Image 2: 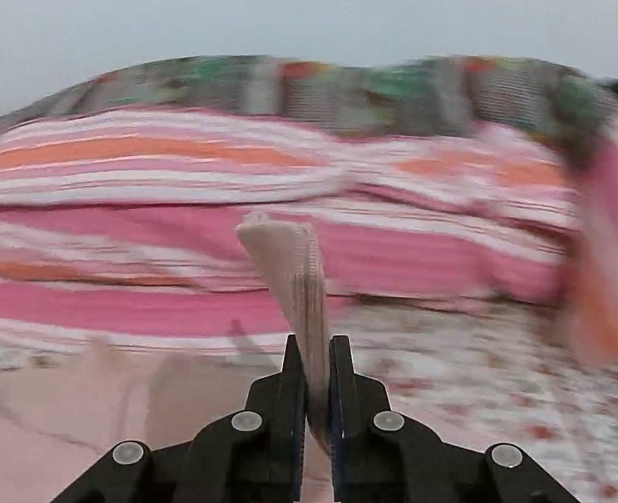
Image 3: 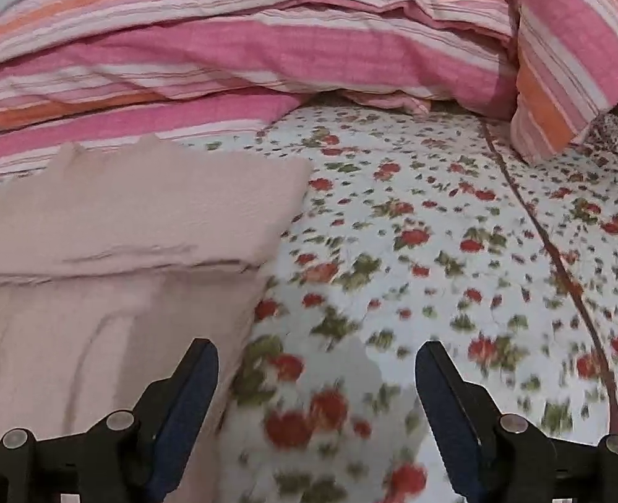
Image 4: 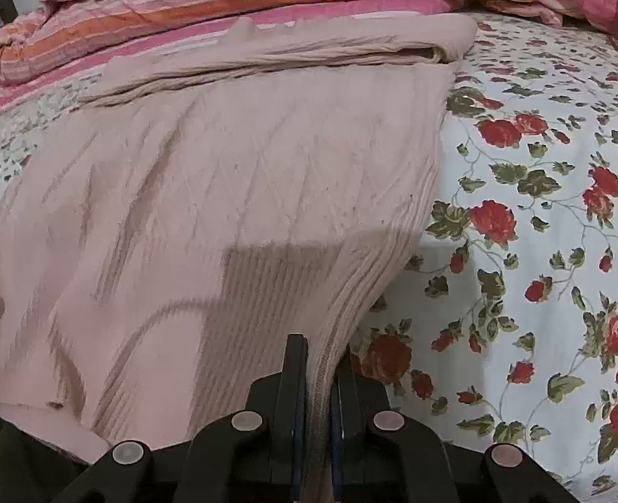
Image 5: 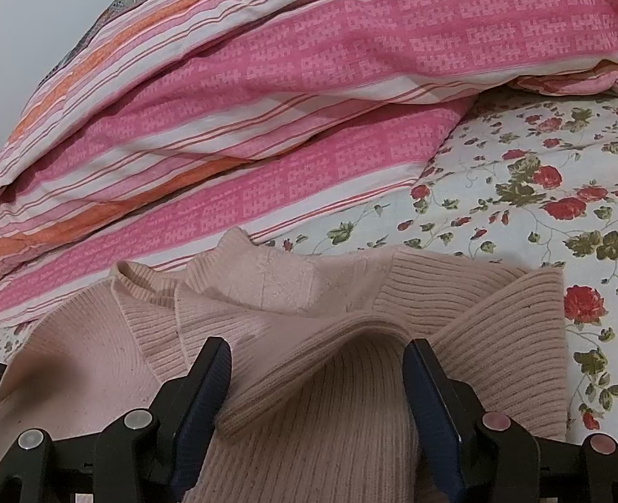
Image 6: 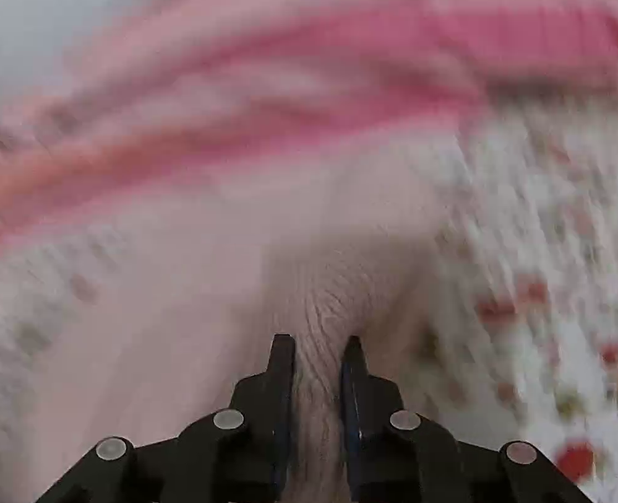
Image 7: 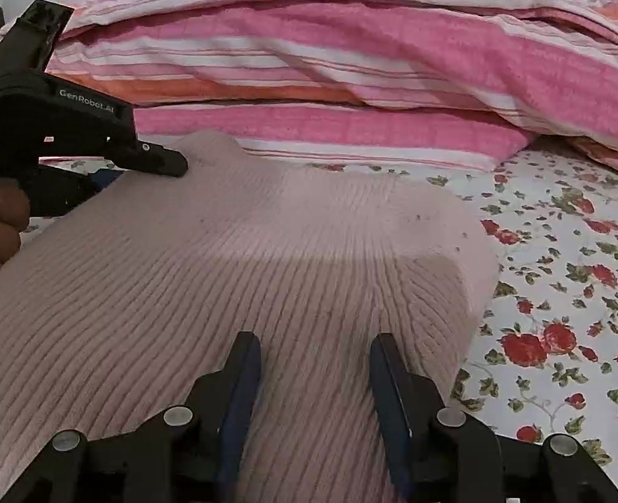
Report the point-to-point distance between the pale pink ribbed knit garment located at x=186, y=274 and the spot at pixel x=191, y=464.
It comes to 9.8 cm.
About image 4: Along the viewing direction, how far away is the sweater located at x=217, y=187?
Maybe 17.8 cm.
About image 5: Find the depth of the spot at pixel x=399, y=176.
The camera is 24.9 cm from the spot at pixel x=399, y=176.
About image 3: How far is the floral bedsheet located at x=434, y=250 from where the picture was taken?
It's roughly 26.2 cm from the lens.
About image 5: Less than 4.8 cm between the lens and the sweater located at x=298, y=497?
no
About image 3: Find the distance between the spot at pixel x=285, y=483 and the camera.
Somewhere near 15.3 cm.
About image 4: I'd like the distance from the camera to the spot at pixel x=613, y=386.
Estimated at 11.1 cm.
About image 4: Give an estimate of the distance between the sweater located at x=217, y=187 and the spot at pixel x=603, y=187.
About 18.9 cm.
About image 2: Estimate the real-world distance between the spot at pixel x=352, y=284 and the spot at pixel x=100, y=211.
30.2 cm or so.
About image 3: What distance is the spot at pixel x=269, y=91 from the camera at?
Roughly 46.7 cm from the viewpoint.
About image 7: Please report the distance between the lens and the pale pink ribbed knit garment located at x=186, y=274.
15.4 cm or so.
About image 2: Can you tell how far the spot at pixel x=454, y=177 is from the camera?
Its depth is about 41.9 cm.
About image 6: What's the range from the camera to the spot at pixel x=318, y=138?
37.3 cm or so.
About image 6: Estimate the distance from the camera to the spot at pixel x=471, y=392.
The spot at pixel x=471, y=392 sits about 14.2 cm away.
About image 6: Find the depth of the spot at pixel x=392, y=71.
Estimated at 32.8 cm.
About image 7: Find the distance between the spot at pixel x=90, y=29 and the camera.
Roughly 38.6 cm.
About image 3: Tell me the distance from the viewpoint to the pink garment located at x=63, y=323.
Around 20.1 cm.
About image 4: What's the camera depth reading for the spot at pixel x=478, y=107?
Somewhere near 18.9 cm.
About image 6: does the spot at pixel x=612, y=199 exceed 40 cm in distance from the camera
no
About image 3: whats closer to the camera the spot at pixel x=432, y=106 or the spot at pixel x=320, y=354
The spot at pixel x=320, y=354.
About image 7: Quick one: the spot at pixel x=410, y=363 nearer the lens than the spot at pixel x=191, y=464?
no
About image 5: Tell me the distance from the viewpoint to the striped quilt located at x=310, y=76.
About 24.7 cm.
